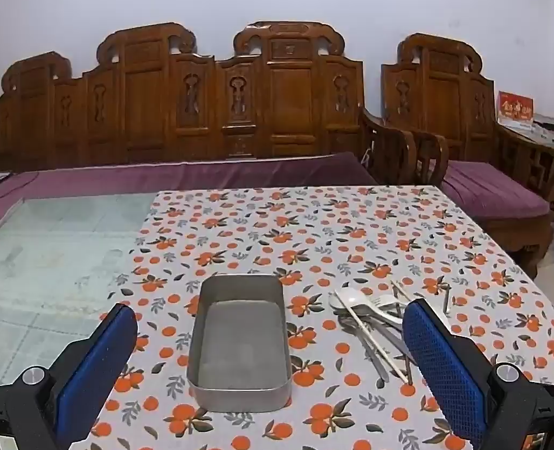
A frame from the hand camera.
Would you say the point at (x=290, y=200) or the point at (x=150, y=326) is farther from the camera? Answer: That's the point at (x=290, y=200).
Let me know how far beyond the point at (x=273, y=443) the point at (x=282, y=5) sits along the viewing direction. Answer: Around 100.2 cm, I think.
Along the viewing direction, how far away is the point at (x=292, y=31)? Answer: I'd estimate 136.0 cm.
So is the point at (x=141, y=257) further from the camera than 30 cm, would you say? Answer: Yes.
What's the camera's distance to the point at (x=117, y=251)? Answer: The point at (x=117, y=251) sits about 65.0 cm away.
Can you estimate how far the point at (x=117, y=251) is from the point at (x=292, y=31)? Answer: Straight line: 126.7 cm.
